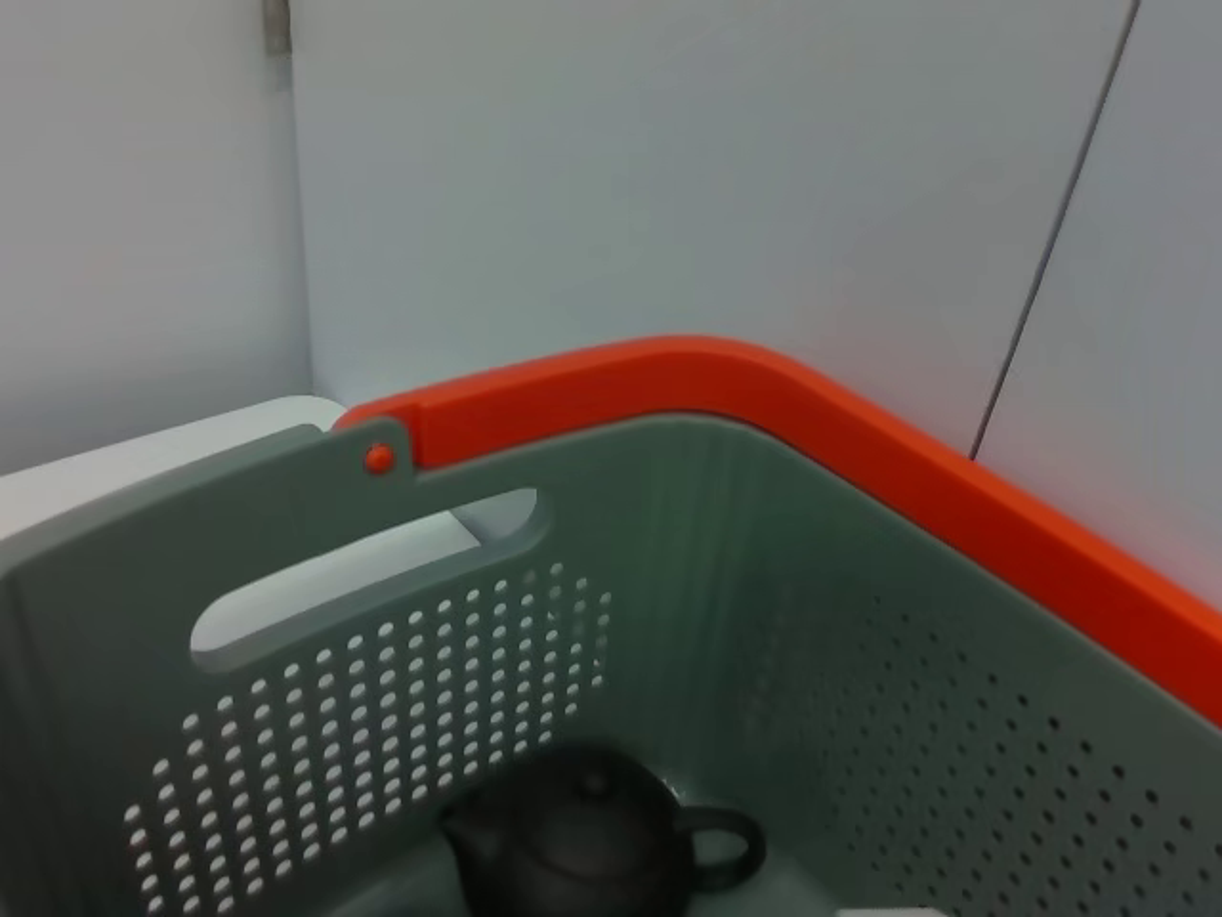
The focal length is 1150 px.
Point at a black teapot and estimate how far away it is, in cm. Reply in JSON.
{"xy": [575, 831], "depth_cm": 37.8}
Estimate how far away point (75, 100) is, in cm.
54.5
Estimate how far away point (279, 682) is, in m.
0.34
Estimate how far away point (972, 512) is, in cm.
32.3
